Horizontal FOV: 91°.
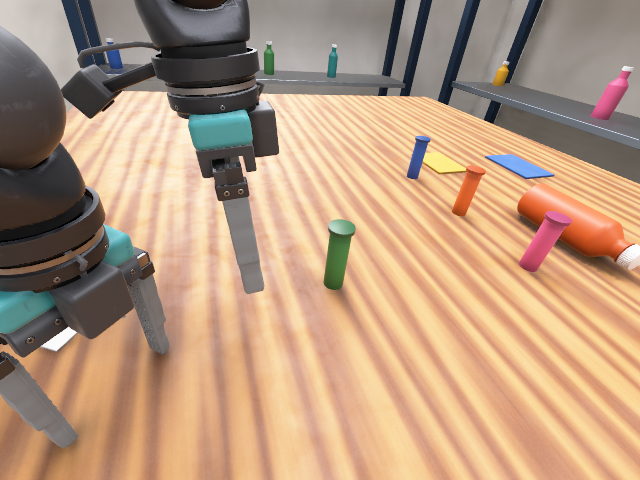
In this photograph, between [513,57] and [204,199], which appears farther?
[513,57]

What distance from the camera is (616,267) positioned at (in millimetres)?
505

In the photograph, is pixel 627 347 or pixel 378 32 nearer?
pixel 627 347

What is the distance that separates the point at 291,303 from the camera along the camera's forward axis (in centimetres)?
38.2

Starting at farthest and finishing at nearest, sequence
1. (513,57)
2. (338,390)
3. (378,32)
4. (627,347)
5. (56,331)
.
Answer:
(378,32), (513,57), (627,347), (338,390), (56,331)

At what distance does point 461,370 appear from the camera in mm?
328

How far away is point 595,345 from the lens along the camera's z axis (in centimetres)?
37.2

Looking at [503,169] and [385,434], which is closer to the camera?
[385,434]

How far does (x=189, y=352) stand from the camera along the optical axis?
31.7 cm

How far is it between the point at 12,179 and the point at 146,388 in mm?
216

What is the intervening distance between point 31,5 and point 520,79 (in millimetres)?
3320

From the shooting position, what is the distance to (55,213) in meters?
0.159

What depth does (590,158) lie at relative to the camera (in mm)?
2002

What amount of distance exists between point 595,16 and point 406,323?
2585 millimetres

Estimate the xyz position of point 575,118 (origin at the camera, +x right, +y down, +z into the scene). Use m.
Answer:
(1.246, -0.593, 1.543)

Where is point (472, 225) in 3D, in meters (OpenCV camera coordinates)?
(0.275, -0.026, 0.571)

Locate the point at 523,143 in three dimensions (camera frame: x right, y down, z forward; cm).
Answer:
(65.9, -31.2, 102.4)

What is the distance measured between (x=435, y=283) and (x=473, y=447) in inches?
8.05

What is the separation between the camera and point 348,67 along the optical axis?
283.2cm

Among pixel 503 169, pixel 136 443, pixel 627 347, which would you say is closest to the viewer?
pixel 136 443

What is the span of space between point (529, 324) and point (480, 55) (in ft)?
12.142

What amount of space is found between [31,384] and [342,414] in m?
0.227

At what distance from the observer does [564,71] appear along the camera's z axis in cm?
207.5
